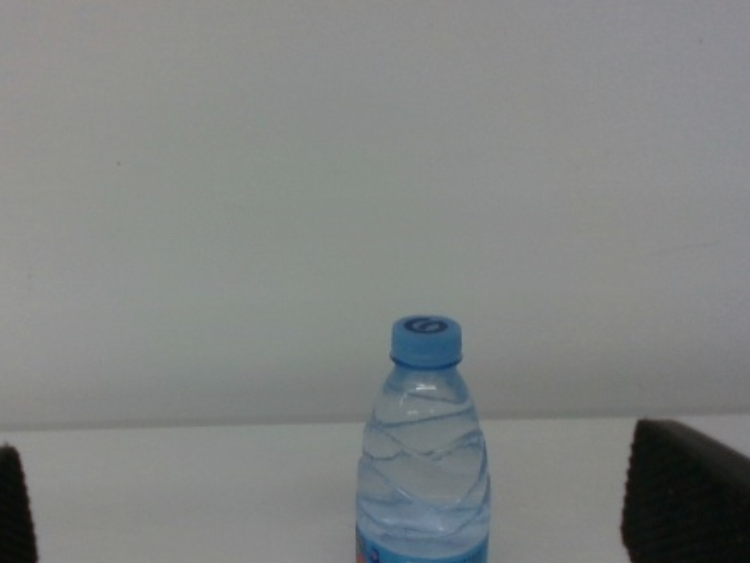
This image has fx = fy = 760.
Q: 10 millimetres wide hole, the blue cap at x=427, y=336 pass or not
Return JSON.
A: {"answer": false}
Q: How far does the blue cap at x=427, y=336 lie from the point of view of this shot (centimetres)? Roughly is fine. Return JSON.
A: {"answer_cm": 32}
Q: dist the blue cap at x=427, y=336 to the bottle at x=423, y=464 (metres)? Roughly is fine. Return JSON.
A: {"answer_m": 0.06}
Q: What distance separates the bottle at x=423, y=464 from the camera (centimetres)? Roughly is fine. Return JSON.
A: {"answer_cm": 33}
